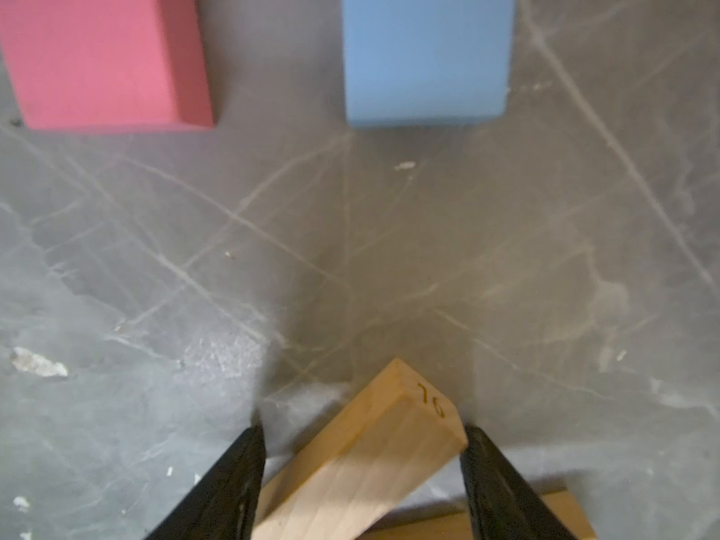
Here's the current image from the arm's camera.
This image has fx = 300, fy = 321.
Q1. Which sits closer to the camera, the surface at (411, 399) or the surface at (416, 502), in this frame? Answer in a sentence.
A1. Between the surface at (411, 399) and the surface at (416, 502), the one closer to the camera is the surface at (411, 399).

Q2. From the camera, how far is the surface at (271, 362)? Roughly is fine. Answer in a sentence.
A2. The photo places the surface at (271, 362) at a depth of 9 centimeters.

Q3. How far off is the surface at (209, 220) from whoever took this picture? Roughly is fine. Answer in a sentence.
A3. In camera coordinates, the surface at (209, 220) has a depth of 8 centimeters.

